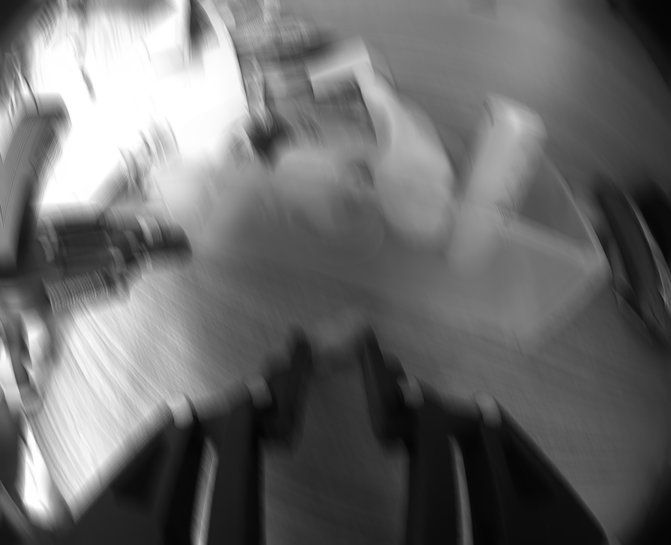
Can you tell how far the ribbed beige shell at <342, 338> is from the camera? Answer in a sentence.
From where the picture was taken, the ribbed beige shell at <342, 338> is about 0.125 meters away.

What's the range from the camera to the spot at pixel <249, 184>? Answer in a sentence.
The camera depth at the spot at pixel <249, 184> is 0.109 meters.

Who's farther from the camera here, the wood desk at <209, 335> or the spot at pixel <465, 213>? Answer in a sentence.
Of the wood desk at <209, 335> and the spot at pixel <465, 213>, the one sitting further away is the wood desk at <209, 335>.

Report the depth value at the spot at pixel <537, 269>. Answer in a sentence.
From the viewpoint of this photo, the spot at pixel <537, 269> is 0.084 meters away.

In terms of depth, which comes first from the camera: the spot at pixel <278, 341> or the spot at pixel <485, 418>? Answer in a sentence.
Depth-wise, of the spot at pixel <278, 341> and the spot at pixel <485, 418>, the nearer is the spot at pixel <485, 418>.

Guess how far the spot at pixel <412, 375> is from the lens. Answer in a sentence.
Along the camera's viewing axis, the spot at pixel <412, 375> is 0.120 meters out.

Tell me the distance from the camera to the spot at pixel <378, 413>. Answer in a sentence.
Looking through the camera, the spot at pixel <378, 413> is about 0.070 meters away.

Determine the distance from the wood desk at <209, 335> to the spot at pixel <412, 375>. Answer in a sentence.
The vector from the wood desk at <209, 335> to the spot at pixel <412, 375> has a length of 0.113 meters.

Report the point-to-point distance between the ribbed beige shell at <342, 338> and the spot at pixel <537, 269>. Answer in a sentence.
A straight line from the ribbed beige shell at <342, 338> to the spot at pixel <537, 269> would be 0.097 meters long.

